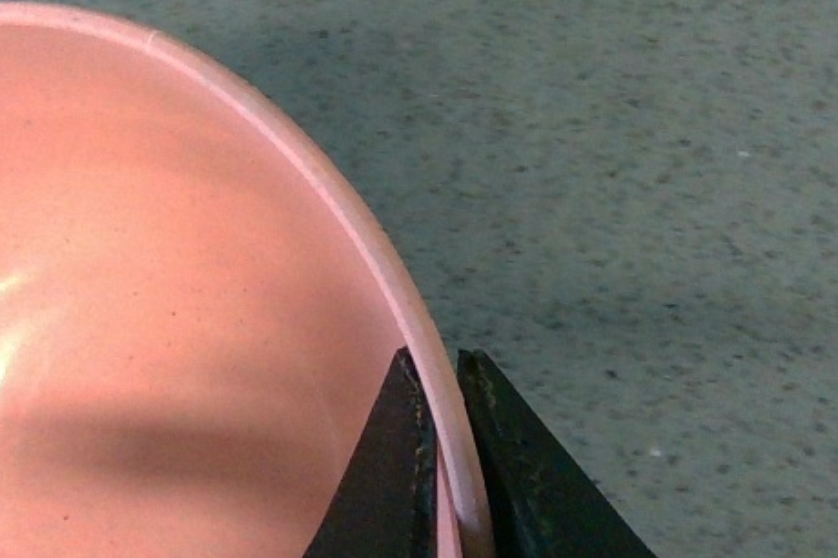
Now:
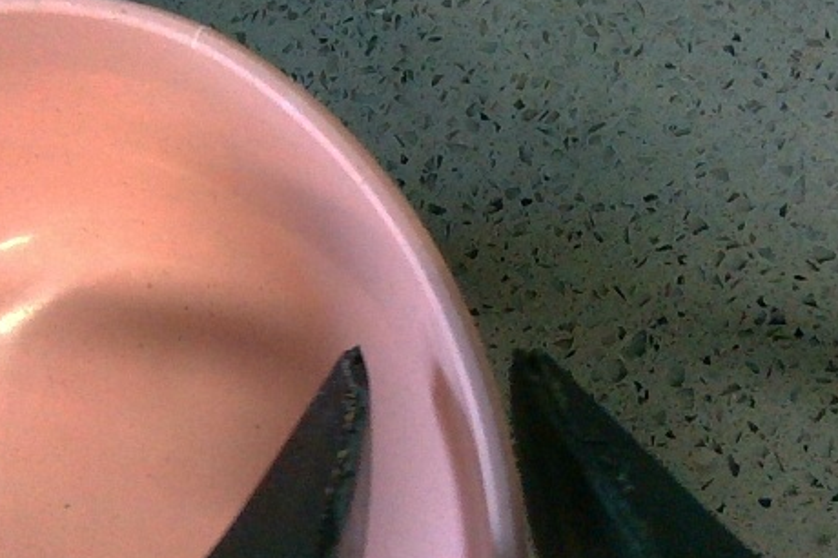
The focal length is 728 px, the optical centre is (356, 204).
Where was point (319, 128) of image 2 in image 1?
moved
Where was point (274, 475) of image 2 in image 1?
on the gripper
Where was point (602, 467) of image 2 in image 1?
on the gripper
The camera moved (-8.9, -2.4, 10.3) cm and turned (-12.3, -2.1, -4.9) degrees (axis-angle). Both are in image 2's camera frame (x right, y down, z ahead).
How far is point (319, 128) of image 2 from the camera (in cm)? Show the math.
Same point in image 1: it moved, so can't triangulate
Estimated depth ≈ 8.6 cm
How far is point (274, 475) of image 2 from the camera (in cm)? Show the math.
Same point in image 1: it moves with the camera, so can't triangulate
Estimated depth ≈ 7.5 cm
